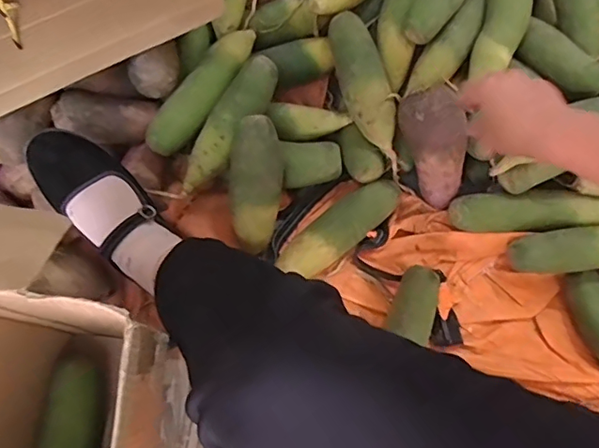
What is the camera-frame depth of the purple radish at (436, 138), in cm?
68.3
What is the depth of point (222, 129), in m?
0.643
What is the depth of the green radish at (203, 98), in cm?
68.7
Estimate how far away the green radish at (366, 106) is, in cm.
68.9
